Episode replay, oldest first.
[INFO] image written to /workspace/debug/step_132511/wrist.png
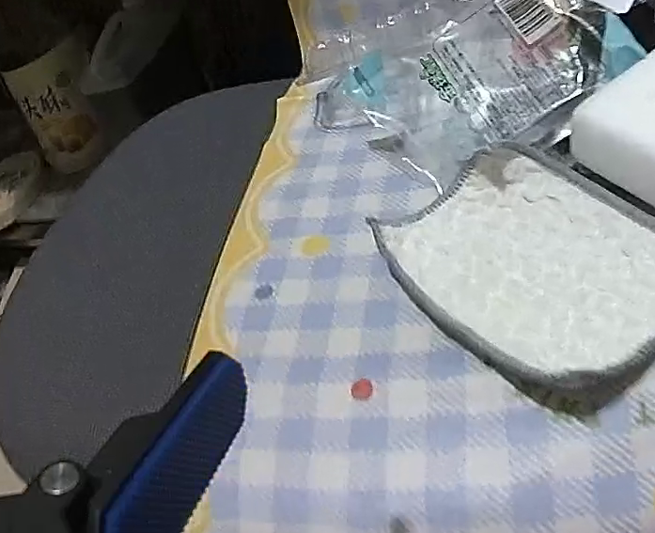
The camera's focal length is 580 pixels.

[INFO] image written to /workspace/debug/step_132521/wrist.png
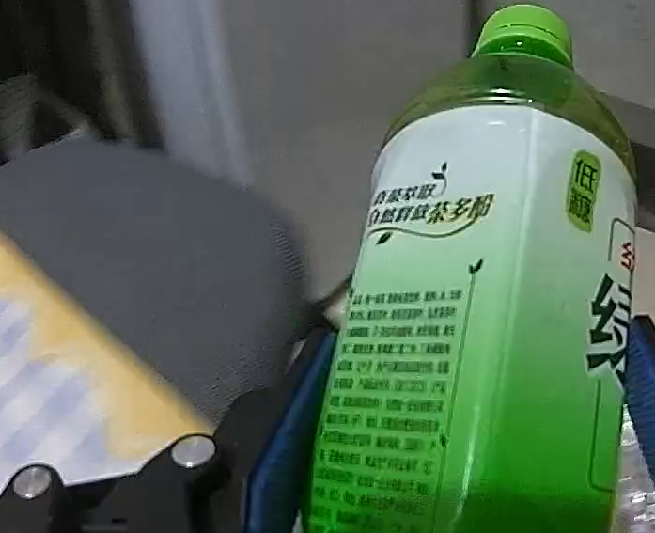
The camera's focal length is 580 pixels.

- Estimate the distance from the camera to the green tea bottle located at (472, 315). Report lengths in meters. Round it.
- 0.09m
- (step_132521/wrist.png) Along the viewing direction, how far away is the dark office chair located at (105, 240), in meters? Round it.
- 0.30m
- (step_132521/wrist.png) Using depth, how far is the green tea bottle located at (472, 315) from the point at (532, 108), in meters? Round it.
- 0.05m
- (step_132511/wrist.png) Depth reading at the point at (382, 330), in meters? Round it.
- 0.26m
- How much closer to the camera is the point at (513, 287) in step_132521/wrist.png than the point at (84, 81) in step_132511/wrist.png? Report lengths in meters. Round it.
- 0.77m
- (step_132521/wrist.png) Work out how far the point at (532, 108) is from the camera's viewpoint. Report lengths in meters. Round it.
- 0.11m
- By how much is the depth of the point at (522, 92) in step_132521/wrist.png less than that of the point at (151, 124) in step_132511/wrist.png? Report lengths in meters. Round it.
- 0.34m
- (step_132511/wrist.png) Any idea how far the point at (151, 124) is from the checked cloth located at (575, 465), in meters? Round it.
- 0.39m
